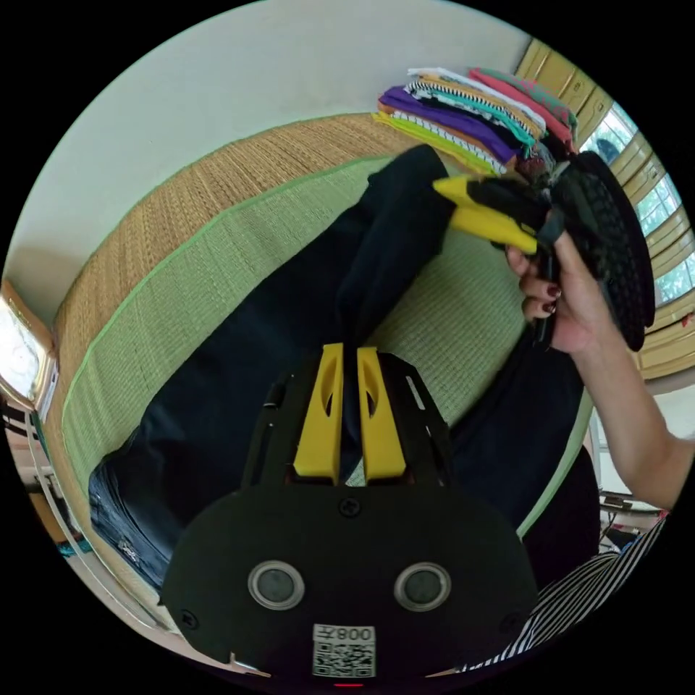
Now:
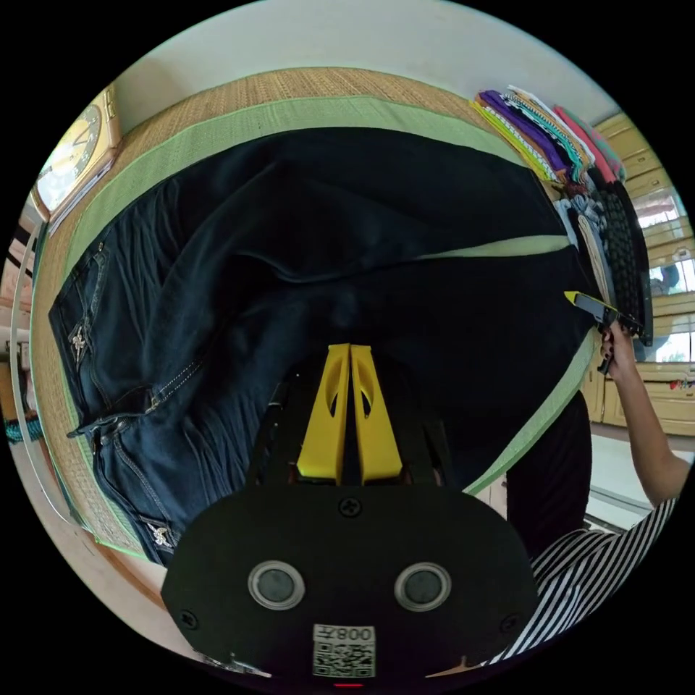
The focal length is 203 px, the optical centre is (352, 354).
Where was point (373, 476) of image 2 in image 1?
on the gripper
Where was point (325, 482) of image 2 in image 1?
on the gripper
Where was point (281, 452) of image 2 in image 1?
on the gripper
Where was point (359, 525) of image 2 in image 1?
on the gripper
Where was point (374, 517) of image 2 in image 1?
on the gripper
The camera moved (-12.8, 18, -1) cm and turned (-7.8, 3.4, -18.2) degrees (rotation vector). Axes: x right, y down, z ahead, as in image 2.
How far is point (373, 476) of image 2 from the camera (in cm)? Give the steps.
In image 1: it moves with the camera, so can't triangulate
Estimated depth ≈ 6.1 cm
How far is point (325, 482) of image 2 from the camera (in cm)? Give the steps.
In image 1: it moves with the camera, so can't triangulate
Estimated depth ≈ 6.0 cm
